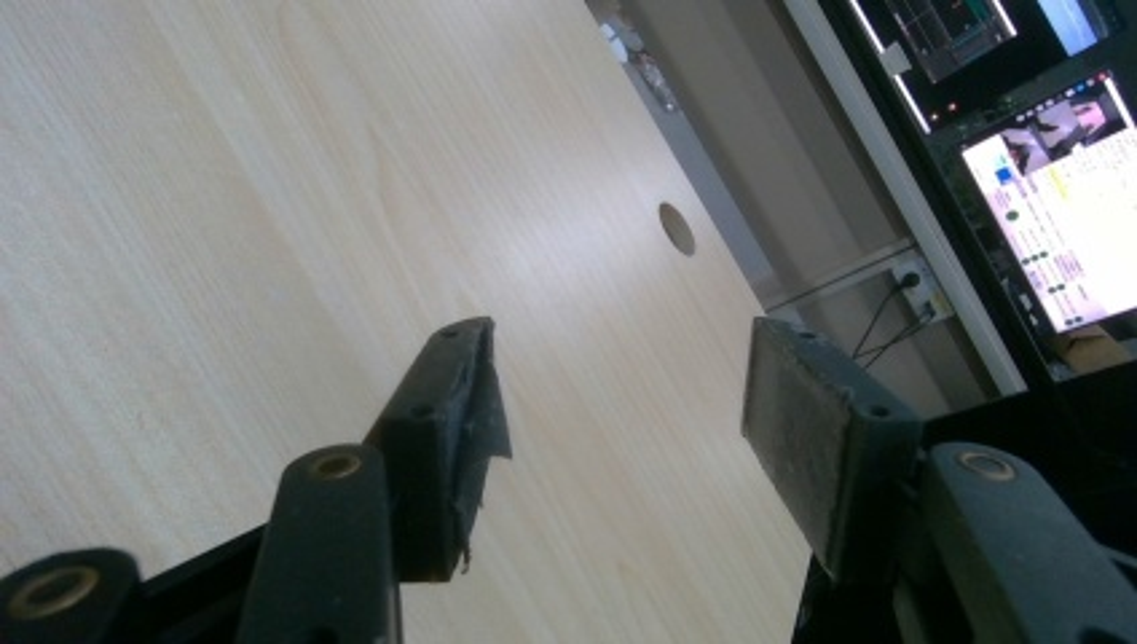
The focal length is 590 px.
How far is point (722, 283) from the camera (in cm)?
51.2
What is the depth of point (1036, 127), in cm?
125.3
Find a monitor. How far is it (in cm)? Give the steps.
Location: (1052, 162)
Endpoints: (1032, 105), (1129, 309)
Span in pixels = sqrt((1129 - 1032)^2 + (309 - 105)^2) = 226 px
Real span ≈ 48.6 cm
Distance from the camera = focal length * real span / span in pixels = 590 * 48.6 / 226 = 126.9 cm
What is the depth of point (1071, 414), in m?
1.171
